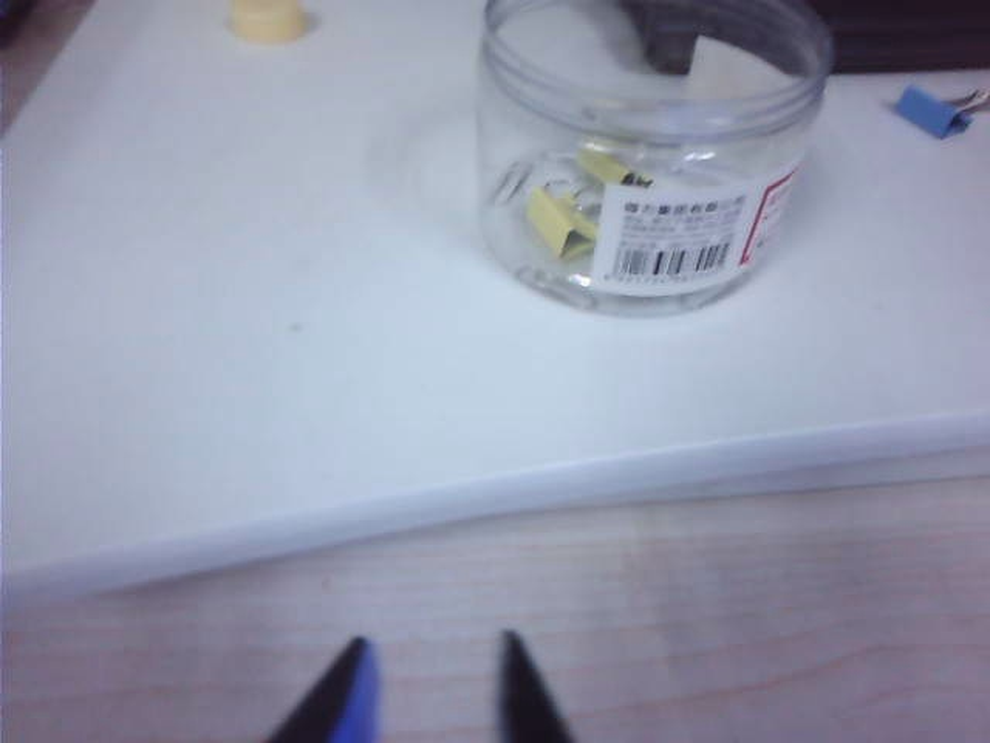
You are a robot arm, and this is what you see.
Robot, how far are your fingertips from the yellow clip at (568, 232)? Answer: around 13.5cm
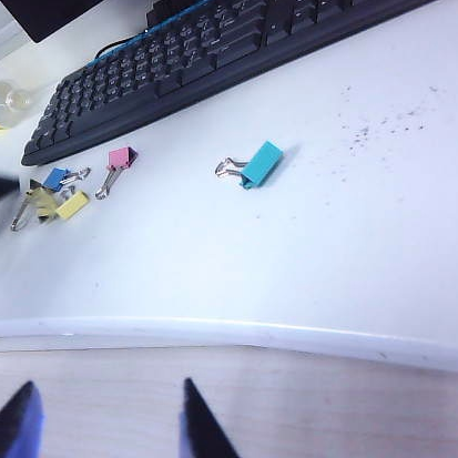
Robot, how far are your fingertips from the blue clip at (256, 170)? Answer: around 20.0cm
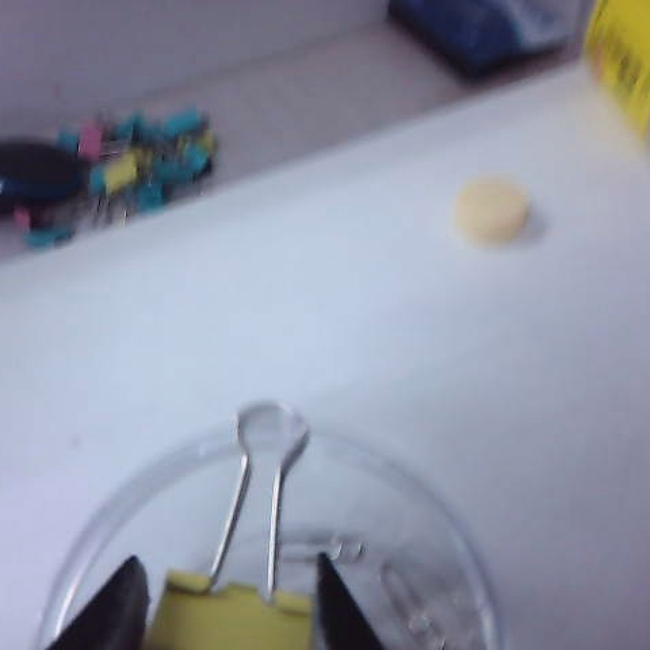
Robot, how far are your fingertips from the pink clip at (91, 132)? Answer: around 43.5cm
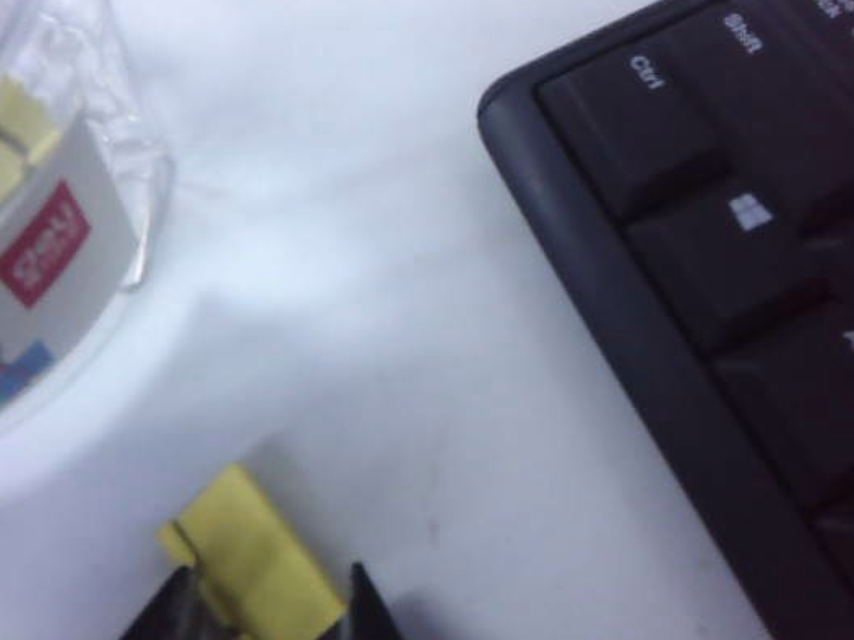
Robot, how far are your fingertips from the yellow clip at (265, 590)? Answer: around 0.6cm
